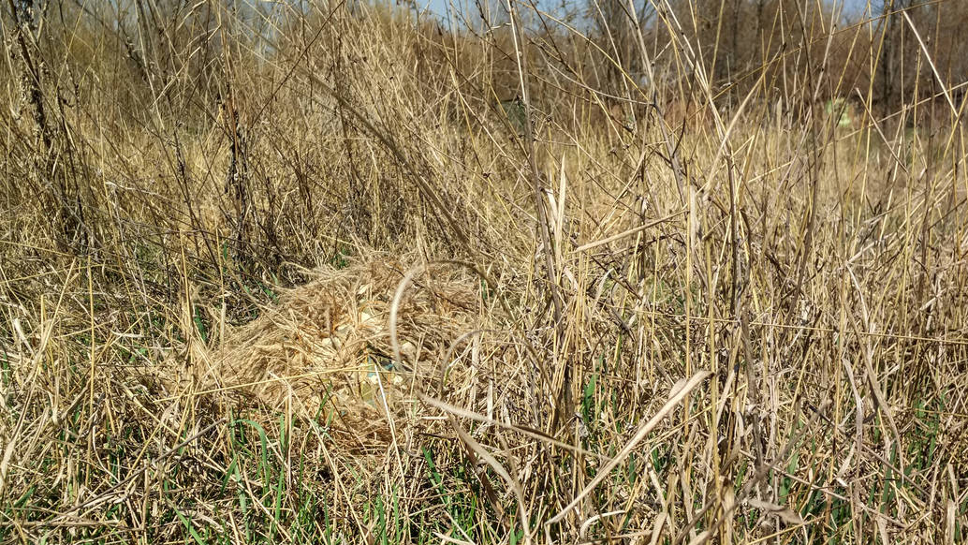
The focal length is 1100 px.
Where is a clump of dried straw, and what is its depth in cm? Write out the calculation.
Pixel: (348, 349)
Endpoints: (193, 390), (487, 308)
Size in pixels = √((487 − 193)² + (390 − 308)²) = 305 px
Real size ≈ 70.0 cm
Distance = focal length × real size ÷ size in pixels = 1100 × 70.0 ÷ 305 = 252.5 cm
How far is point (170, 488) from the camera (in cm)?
218.6
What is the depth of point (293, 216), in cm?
319.1
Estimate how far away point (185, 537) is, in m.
2.120
